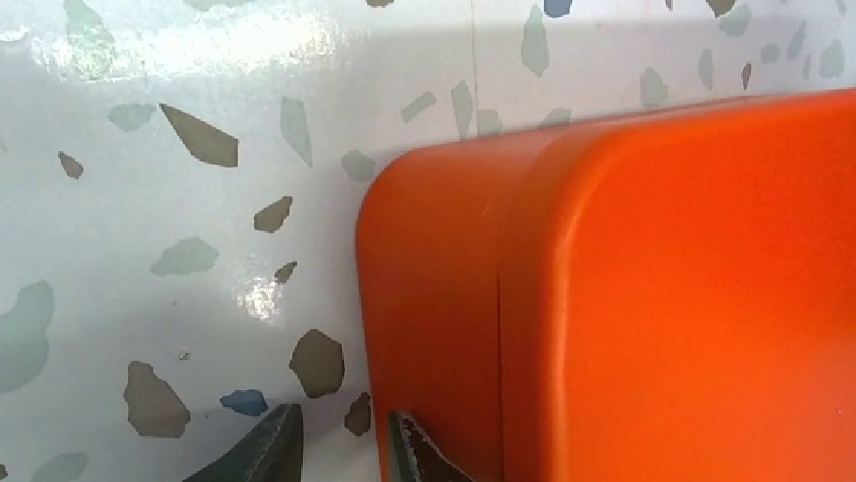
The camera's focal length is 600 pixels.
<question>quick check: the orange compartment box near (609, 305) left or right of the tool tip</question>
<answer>right</answer>
